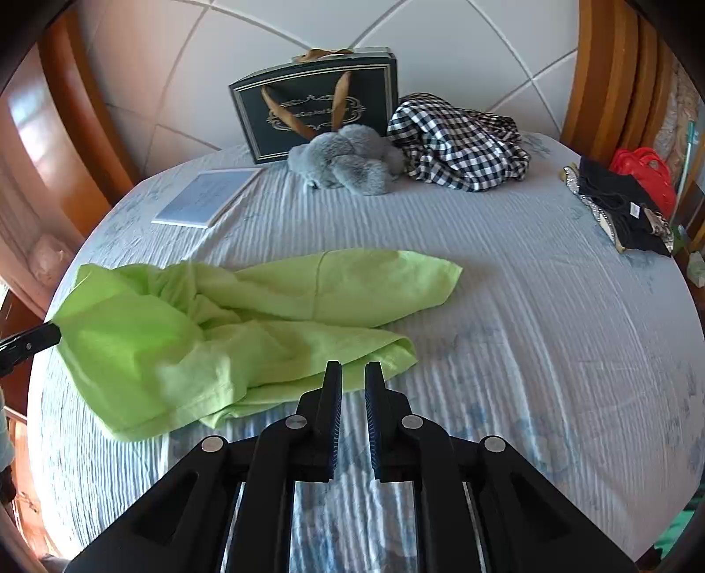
**Who is nearer to the camera, the point at (380, 120) or the point at (275, 452)?**
the point at (275, 452)

**Give me the range from the camera to the point at (190, 293).**
0.262 m

**For this image, determine the depth of the point at (253, 322).**
0.239 m

